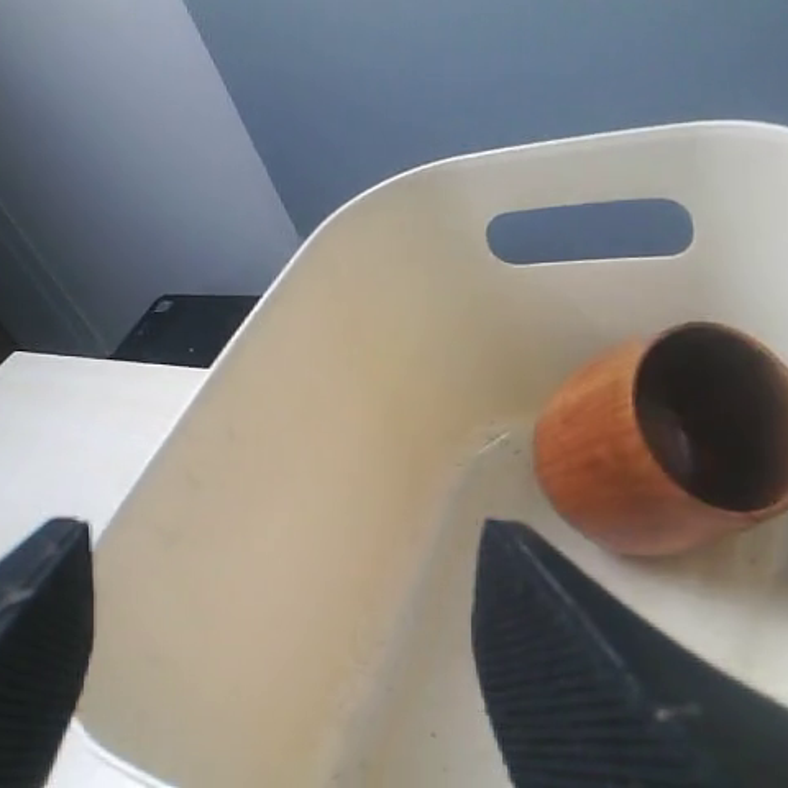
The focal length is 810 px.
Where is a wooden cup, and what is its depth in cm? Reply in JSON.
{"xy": [675, 442], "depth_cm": 31.8}
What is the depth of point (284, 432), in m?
0.295
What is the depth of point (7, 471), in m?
0.553
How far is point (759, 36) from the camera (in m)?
0.529
